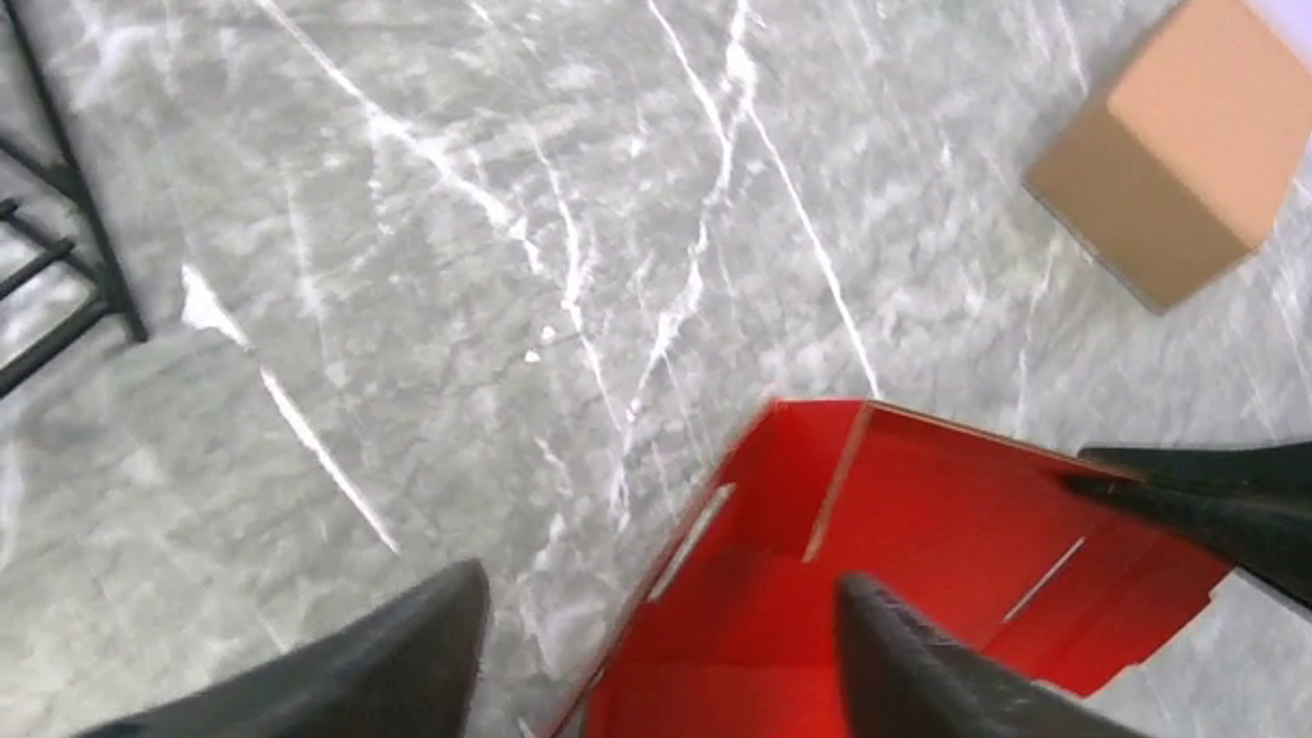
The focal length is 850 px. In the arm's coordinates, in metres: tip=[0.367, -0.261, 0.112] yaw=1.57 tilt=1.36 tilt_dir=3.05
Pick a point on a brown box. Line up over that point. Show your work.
Brown box: pixel (1172, 169)
Spot straight below the gripper: (535, 695)
Error right in the picture ≈ 0.236 m
Error up in the picture ≈ 0.228 m
Picture right, in the arm's axes = (cos(yaw), sin(yaw)) = (cos(1.57), sin(1.57)) = (0.001, 1.000)
Picture up, in the arm's axes = (-sin(yaw), cos(yaw)) = (-1.000, 0.001)
Move = error right · picture right + error up · picture up = 0.236 · (0.001, 1.000) + 0.228 · (-1.000, 0.001) = (-0.228, 0.236) m
Goal = tip + move = (0.367, -0.261) + (-0.228, 0.236) = (0.139, -0.025) m
Length of the move = √((-0.228)² + 0.236²) = 0.328 m
Lined up already (within 0.02 m)? 0.328 ≥ 0.02, so no
